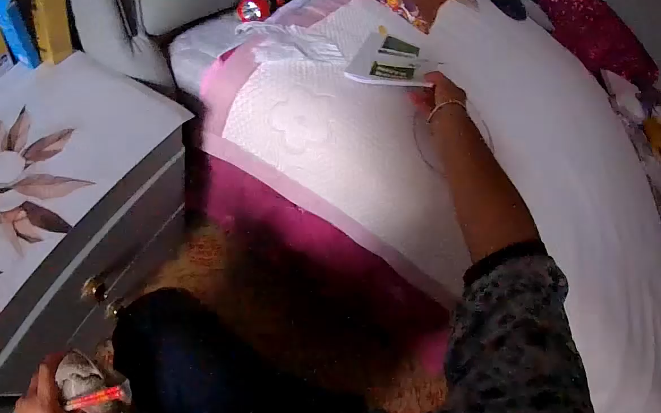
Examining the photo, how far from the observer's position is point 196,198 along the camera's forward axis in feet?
2.67

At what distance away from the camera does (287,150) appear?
521 millimetres

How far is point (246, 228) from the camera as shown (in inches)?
29.35

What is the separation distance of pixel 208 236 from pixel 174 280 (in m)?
0.14

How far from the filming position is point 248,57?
0.49m

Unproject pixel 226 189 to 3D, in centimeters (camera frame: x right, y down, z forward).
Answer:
(-20.9, -3.6, 68.6)

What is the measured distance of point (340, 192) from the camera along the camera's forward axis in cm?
53.3

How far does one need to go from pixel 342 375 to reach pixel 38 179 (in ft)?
2.14

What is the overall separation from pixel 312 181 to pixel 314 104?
0.12m

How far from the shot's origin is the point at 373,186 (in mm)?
519

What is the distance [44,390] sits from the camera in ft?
0.71

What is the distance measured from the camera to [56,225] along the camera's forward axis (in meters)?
0.30

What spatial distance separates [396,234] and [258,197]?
268 millimetres

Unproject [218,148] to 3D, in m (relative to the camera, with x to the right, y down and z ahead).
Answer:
(-0.184, -0.100, 0.559)

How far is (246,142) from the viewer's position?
537 mm

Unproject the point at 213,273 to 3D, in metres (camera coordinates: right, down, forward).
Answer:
(-0.283, 0.164, 0.807)

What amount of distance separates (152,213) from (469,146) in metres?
0.49
